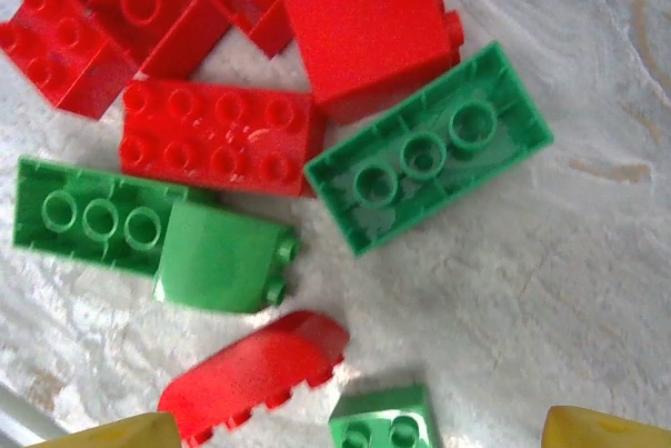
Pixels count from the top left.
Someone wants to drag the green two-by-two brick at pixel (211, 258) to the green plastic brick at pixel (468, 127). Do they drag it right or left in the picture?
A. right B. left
A.
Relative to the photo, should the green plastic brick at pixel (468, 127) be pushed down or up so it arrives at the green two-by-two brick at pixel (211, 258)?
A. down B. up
A.
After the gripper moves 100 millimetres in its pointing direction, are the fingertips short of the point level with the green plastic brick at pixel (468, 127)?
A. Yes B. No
B.
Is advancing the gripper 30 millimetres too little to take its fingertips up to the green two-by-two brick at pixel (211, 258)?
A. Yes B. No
A.
